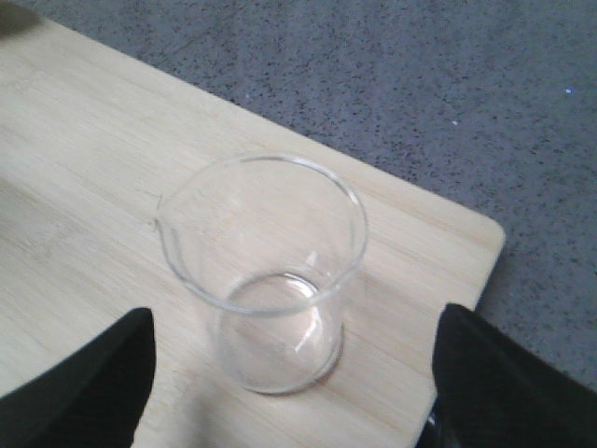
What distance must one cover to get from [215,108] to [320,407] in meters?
0.154

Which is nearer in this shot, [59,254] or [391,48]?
[59,254]

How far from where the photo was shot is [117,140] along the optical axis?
216 millimetres

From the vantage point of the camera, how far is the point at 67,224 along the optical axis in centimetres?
18.5

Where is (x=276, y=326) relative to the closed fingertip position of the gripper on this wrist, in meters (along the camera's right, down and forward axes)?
(-0.009, 0.007, 0.041)

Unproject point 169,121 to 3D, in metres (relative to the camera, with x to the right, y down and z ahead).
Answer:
(-0.065, -0.045, 0.226)

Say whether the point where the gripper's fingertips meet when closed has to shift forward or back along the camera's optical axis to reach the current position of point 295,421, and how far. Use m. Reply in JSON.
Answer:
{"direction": "forward", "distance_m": 0.022}

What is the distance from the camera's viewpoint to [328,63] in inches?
11.58

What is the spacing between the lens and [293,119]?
257 millimetres

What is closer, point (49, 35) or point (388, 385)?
point (388, 385)

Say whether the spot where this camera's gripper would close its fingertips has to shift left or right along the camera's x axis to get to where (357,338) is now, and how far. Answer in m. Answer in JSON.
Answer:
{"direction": "right", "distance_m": 0.018}

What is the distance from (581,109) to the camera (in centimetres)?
26.9

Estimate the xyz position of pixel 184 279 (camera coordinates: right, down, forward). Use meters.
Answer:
(-0.026, 0.014, 0.101)

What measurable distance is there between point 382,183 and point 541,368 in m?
0.125

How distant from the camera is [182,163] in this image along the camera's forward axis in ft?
0.681

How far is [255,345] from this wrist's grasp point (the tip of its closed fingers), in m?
0.041

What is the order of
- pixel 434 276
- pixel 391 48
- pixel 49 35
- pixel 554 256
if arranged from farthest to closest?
1. pixel 391 48
2. pixel 49 35
3. pixel 554 256
4. pixel 434 276

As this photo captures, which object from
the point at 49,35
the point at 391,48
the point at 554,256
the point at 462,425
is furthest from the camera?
the point at 391,48

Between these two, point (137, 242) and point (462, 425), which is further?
point (137, 242)

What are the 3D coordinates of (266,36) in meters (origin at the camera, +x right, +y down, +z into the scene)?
(-0.024, -0.120, 0.312)

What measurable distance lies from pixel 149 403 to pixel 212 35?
26.5cm

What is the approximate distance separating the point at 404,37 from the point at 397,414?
10.08 inches

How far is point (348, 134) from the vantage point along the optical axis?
250mm

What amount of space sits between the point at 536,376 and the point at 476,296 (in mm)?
89

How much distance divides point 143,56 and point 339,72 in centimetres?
12.5

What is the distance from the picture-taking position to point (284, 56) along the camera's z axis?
0.297 m

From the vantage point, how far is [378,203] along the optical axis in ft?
0.638
